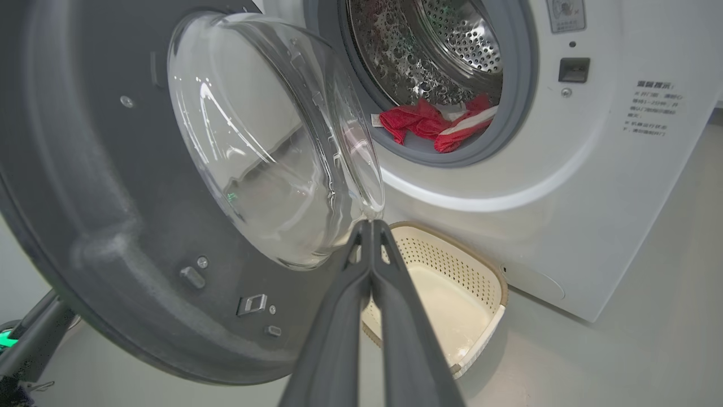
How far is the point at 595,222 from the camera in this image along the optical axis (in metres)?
0.334

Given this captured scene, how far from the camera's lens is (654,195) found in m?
0.262

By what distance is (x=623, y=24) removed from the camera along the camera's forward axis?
20.2 cm

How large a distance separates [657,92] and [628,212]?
0.438 feet

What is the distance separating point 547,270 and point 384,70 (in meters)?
0.415

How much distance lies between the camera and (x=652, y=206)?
0.268 metres

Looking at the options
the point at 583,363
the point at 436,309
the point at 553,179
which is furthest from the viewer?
the point at 436,309

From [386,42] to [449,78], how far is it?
0.115m

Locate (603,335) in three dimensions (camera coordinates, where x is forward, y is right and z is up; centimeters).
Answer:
(45.1, 40.6, -18.5)

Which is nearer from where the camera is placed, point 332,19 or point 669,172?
point 669,172

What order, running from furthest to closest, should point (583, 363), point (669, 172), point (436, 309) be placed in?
1. point (436, 309)
2. point (583, 363)
3. point (669, 172)

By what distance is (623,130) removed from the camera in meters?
0.253

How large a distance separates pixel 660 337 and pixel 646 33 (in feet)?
1.440

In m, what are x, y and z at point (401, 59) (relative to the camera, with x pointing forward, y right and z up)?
(0.424, 0.061, 0.256)

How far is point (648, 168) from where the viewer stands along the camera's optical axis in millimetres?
255

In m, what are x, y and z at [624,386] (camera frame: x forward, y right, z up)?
(0.397, 0.397, -0.244)

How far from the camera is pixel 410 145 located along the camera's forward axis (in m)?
0.474

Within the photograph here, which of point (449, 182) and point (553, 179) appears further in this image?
point (449, 182)

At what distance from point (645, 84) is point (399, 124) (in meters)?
0.303

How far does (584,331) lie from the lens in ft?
1.532

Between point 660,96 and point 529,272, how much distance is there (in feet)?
1.068

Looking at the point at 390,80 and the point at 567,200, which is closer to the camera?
the point at 567,200

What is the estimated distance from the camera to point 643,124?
236 millimetres
